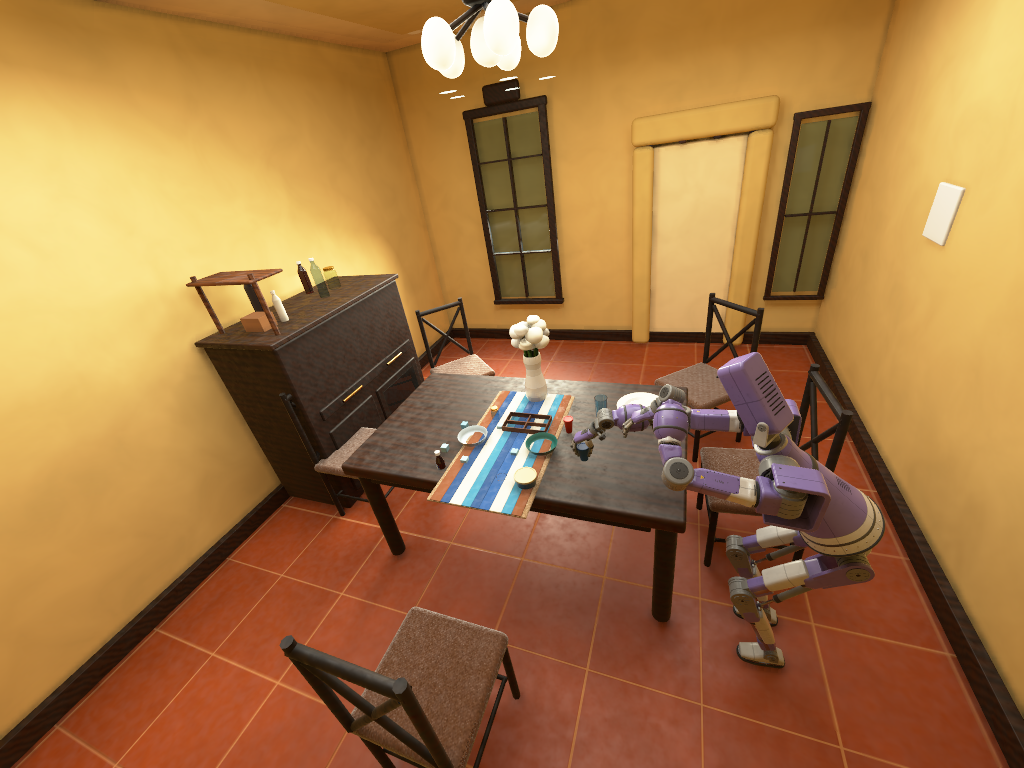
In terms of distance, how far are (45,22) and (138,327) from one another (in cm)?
140.2

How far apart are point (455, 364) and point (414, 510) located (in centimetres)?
133.3

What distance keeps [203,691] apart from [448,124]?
4.705 m

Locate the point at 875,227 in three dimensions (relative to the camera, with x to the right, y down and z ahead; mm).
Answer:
(2505, -1078, 2873)

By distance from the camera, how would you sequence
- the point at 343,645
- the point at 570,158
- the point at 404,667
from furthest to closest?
the point at 570,158 → the point at 343,645 → the point at 404,667

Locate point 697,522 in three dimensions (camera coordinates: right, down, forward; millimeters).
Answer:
(1115, 832, 2506)

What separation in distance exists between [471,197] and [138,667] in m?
4.450

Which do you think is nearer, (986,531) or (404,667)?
(404,667)

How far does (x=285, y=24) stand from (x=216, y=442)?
2849mm

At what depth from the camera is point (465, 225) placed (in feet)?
15.274

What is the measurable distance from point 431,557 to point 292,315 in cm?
180.5

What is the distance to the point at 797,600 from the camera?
2.041 m

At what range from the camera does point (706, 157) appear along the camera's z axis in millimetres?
3556

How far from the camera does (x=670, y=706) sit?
5.744 ft

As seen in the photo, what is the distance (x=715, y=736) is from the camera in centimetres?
164.7

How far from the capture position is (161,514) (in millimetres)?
2465

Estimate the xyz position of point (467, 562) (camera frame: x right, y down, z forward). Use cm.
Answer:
(-26.6, 106.9, 249.7)

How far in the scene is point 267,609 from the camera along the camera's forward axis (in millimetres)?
2419

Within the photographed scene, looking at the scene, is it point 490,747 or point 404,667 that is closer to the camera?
point 404,667

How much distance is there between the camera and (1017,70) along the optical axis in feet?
5.573

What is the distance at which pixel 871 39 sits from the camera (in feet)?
9.575

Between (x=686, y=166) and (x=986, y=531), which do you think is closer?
(x=986, y=531)

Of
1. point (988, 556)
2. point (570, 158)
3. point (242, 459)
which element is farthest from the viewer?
point (570, 158)
